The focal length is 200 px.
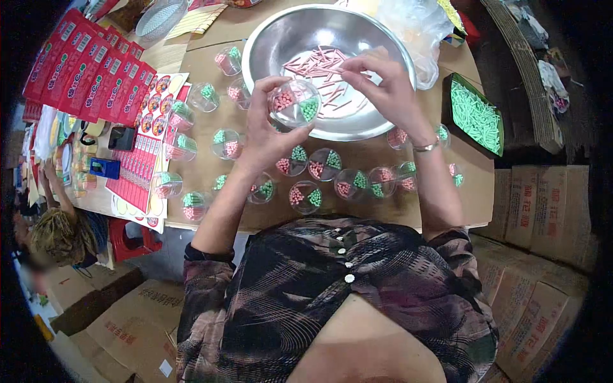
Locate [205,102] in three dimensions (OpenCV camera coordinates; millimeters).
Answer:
(-247, -218, 403)

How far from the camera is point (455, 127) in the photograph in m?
0.395

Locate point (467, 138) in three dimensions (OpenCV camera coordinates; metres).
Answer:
(0.461, -0.147, 0.402)

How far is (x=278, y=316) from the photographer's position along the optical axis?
16.0cm

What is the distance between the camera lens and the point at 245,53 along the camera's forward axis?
12.33 inches

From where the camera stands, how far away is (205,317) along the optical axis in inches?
6.87

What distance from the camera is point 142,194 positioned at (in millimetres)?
417

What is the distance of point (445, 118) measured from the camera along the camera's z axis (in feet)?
1.354

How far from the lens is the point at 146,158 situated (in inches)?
16.56

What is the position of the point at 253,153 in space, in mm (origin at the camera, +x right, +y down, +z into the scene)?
(-69, -49, 249)

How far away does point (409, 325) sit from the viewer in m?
0.137

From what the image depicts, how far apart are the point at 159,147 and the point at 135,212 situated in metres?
0.223

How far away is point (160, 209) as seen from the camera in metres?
0.428
